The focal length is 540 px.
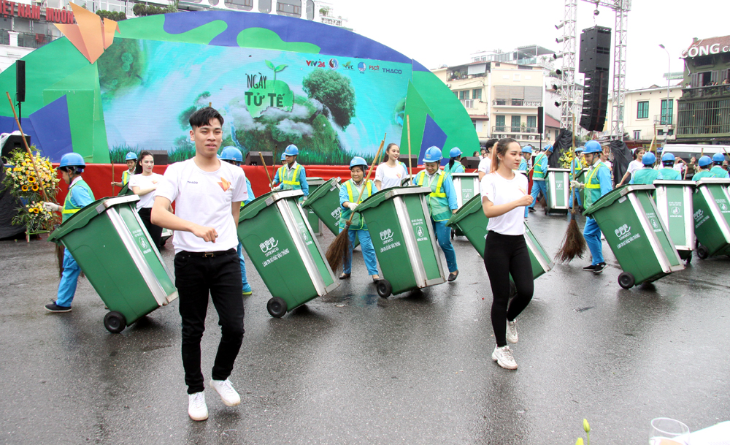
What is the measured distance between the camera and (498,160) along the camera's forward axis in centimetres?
437

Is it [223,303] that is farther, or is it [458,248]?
[458,248]

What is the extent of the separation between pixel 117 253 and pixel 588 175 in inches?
274

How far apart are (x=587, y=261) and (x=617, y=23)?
976 inches

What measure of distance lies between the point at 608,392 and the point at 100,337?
14.3ft

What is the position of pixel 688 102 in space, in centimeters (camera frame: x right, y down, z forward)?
(2292, -847, 3816)

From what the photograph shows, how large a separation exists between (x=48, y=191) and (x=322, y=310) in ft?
26.4

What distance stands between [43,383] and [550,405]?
3624 millimetres

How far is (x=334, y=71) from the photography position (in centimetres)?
1967

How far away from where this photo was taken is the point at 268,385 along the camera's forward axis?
392cm

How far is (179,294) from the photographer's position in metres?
3.32

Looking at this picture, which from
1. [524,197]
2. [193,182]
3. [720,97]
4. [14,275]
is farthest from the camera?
[720,97]

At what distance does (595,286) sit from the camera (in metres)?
7.01

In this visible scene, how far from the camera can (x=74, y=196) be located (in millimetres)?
5527

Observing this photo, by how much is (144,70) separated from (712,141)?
33794 mm

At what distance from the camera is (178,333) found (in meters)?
5.12

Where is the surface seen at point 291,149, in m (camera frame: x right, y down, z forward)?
(-1.26, -1.26, 9.28)

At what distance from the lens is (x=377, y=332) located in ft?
16.8

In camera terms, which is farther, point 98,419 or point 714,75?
point 714,75

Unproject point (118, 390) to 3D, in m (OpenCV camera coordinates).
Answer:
(-1.76, 1.20, 3.85)

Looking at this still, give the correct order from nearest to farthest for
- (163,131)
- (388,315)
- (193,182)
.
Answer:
(193,182)
(388,315)
(163,131)

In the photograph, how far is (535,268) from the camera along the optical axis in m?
6.43
